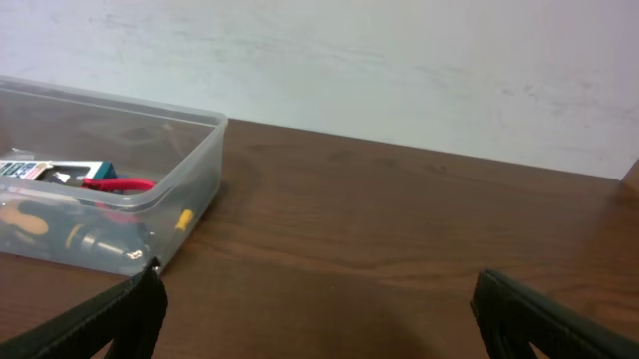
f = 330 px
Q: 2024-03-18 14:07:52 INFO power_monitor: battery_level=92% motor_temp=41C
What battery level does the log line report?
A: The log line reports a battery level of 92%.
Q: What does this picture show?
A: A clear plastic bin with a few assorted items in it sits at the left of a dark brown wooden surface in front of a pale wall, with two black gripper fingers at the bottom of the view.
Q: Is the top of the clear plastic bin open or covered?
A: Open, with no lid on
Q: Using depth, how far is the surface at (499,93) from the white wall at (400,69)? A rough figure will do. Answer in a sentence.
A: The segment joining the surface at (499,93) and the white wall at (400,69) has a length of 176 mm.
Q: Between the surface at (280,252) and the surface at (344,63), which is nearer the lens? Answer in a sentence.
A: Out of the surface at (344,63) and the surface at (280,252), closest to the camera is the surface at (280,252).
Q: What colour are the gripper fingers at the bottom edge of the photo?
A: The gripper fingers are black.
